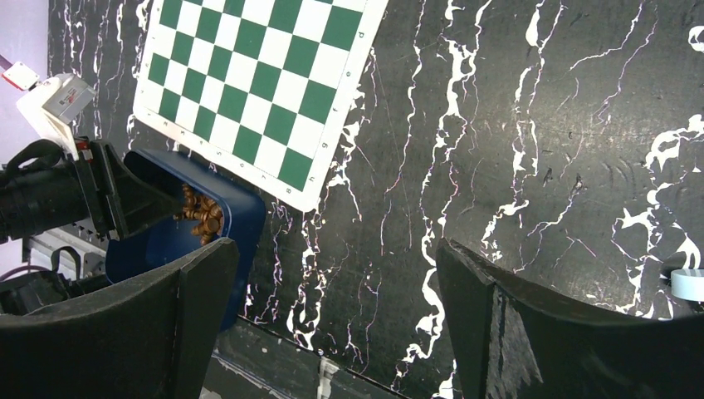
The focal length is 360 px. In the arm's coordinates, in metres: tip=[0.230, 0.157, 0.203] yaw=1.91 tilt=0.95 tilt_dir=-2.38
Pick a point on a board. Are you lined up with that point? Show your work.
Board: pixel (252, 66)
Spot straight below the gripper: (447, 215)
Error right in the image ≈ -0.216 m
Error up in the image ≈ 0.161 m
Image right, in the arm's axes = (cos(yaw), sin(yaw)) = (cos(1.91), sin(1.91)) = (-0.333, 0.943)
Image up, in the arm's axes = (-sin(yaw), cos(yaw)) = (-0.943, -0.333)
Move = error right × image right + error up × image up = -0.216 × (-0.333, 0.943) + 0.161 × (-0.943, -0.333) = (-0.080, -0.257) m
New position = tip + move = (0.230, 0.157) + (-0.080, -0.257) = (0.150, -0.100) m
Length of the move = √((-0.080)² + (-0.257)²) = 0.269 m
Lined up (within 0.02 m)? 0.269 ≥ 0.02, so no
